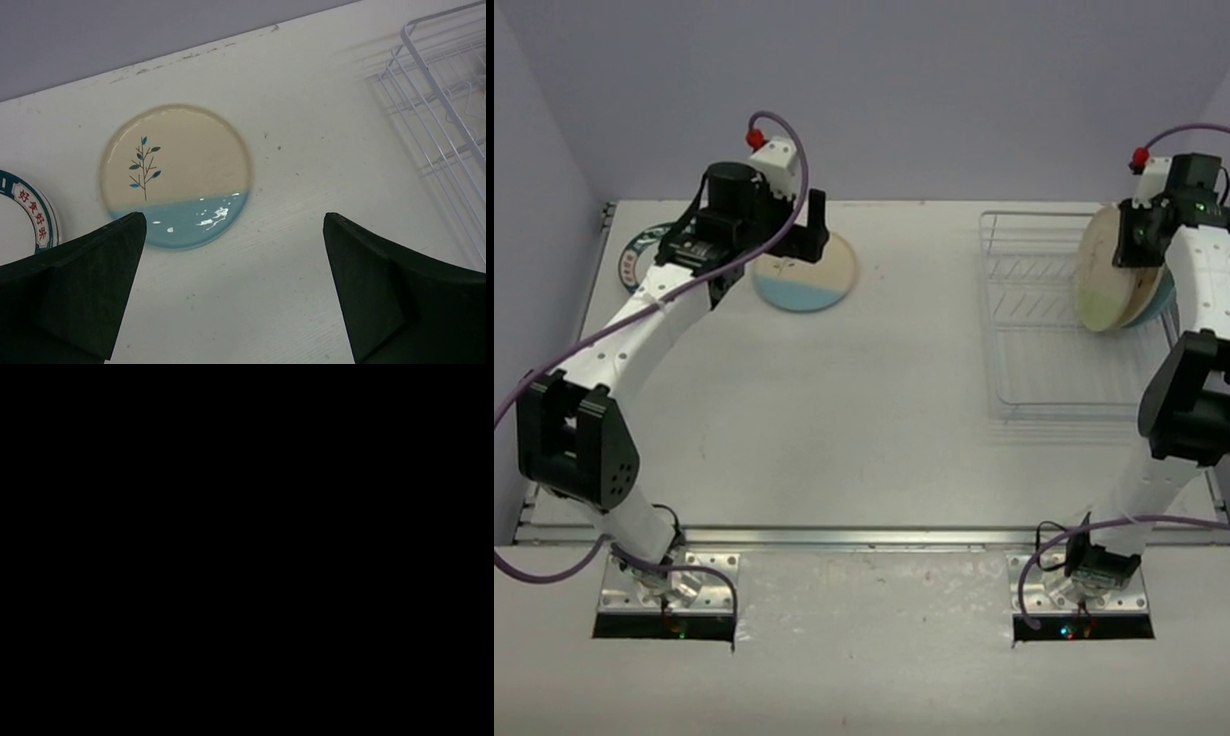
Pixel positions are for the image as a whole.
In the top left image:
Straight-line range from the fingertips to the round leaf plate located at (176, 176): 276 millimetres.
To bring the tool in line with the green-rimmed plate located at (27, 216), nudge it left.
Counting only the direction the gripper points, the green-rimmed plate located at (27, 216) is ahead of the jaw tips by 117 millimetres.
